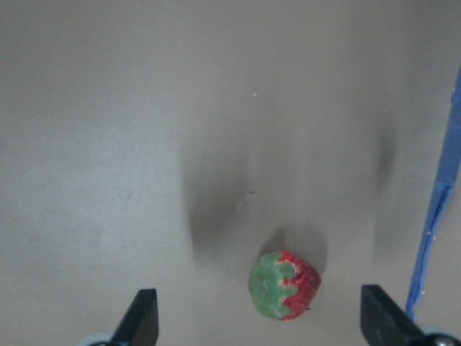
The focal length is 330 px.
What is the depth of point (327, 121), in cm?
15.3
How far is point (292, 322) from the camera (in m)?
0.183
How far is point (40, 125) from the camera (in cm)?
15.2
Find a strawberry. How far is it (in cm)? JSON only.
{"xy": [284, 284], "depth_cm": 15.8}
